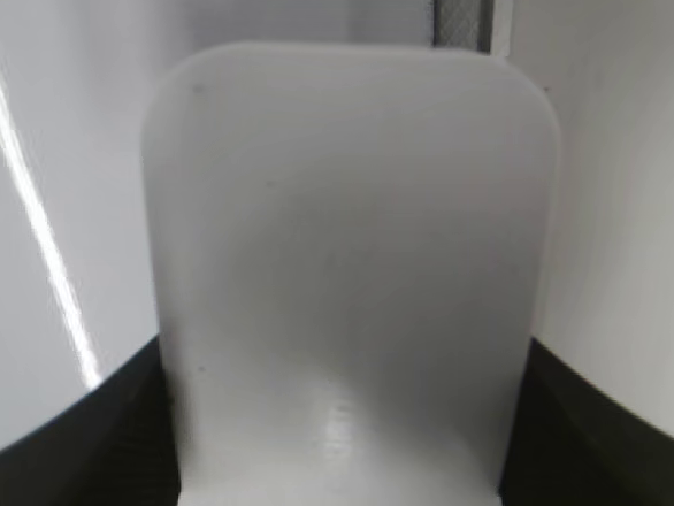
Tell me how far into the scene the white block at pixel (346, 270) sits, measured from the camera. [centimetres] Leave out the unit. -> 8.9
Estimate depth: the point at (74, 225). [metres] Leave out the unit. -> 0.174
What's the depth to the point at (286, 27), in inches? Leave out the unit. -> 5.5
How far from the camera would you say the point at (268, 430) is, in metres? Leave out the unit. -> 0.101
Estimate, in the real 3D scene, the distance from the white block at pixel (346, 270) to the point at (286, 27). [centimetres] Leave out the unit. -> 8.0
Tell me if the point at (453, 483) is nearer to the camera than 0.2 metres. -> yes
